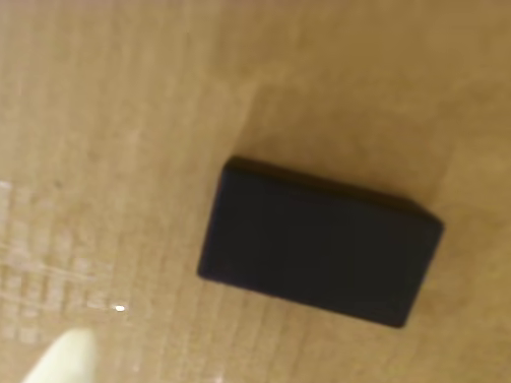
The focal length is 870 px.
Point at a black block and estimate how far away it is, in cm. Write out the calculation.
Pixel: (293, 236)
Opposite edges: (211, 215), (425, 269)
Size in the image = sqrt((425 - 211)^2 + (269 - 215)^2) = 221 px
Physical size: about 3.5 cm
Depth = focal length * physical size / size in the image = 870 * 3.5 / 221 = 13.8 cm
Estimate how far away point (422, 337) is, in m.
0.160
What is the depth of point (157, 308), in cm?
16.0
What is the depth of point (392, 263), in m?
0.137
